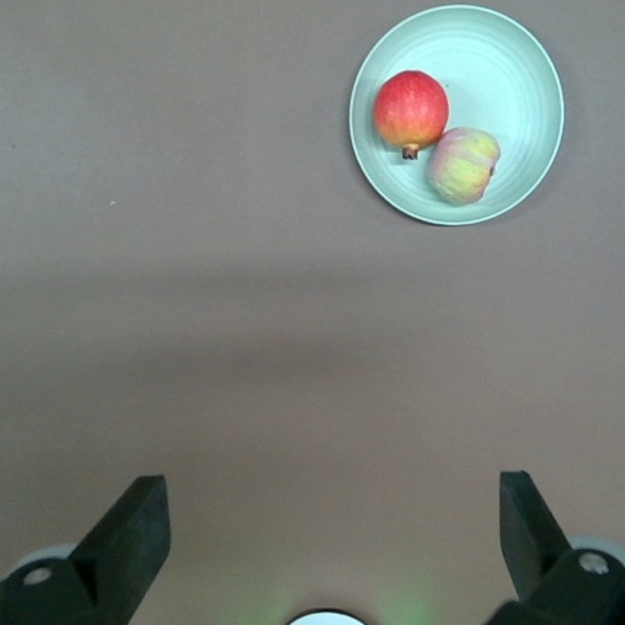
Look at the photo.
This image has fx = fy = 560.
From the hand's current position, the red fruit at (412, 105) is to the right.
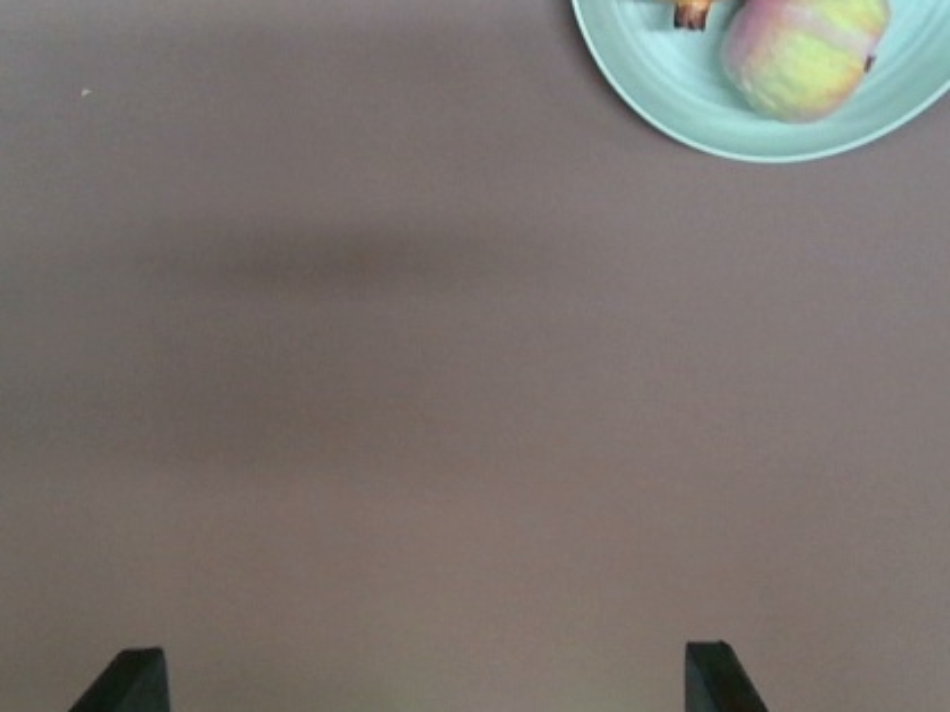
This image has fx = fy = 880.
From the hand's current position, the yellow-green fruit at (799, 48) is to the right.
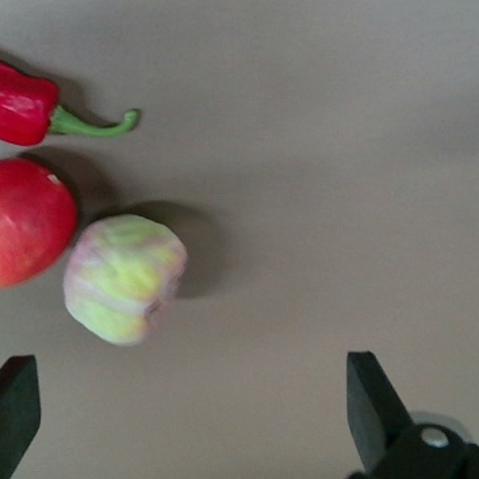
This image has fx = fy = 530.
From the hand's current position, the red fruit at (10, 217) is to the left.
